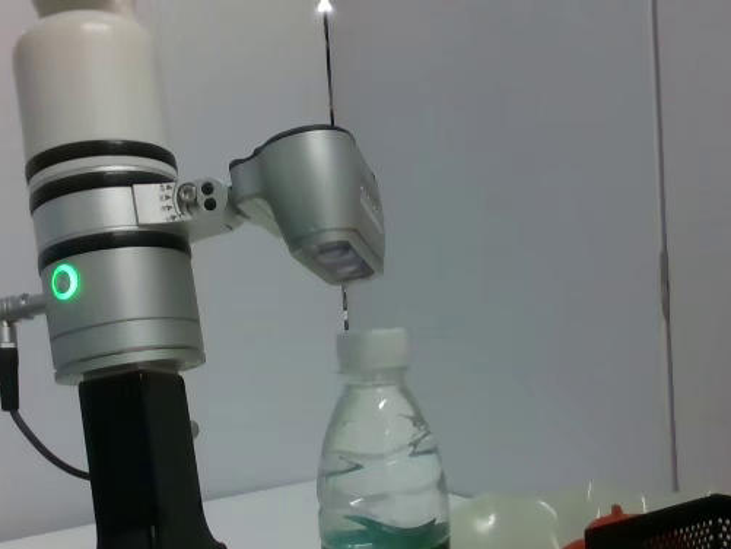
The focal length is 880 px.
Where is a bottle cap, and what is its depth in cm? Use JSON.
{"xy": [378, 349], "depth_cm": 38.8}
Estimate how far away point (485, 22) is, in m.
0.754
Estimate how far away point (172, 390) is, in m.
0.336
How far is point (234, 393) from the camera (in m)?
0.911
